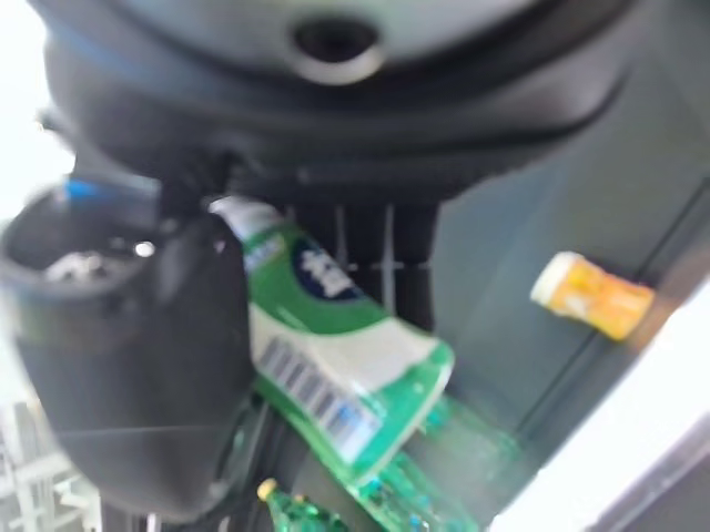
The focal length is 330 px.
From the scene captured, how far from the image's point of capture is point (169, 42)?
1.66 inches

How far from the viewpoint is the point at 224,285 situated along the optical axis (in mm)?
68

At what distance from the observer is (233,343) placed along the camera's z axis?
0.071 m

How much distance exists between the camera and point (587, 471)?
0.524 ft

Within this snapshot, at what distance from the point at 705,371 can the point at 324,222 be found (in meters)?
0.161

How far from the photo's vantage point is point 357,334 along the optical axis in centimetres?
8.1

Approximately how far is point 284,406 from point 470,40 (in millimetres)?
76

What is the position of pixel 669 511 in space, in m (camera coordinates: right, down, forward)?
(0.134, 0.099, 0.138)

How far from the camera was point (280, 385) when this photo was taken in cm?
7.8

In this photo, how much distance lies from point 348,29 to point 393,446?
81mm

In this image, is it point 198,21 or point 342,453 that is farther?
point 342,453

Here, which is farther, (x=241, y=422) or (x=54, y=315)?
(x=241, y=422)

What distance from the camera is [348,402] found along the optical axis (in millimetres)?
75

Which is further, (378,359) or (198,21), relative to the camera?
(378,359)

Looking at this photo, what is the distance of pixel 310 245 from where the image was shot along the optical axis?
92 millimetres

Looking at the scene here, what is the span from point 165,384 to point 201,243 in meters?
0.026

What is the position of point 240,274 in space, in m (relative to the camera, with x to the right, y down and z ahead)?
(-0.024, -0.001, 0.072)

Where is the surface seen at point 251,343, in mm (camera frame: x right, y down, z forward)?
(-23, 15, 76)

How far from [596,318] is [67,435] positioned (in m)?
0.343

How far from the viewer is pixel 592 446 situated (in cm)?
16.0

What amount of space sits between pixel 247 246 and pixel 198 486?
54 millimetres
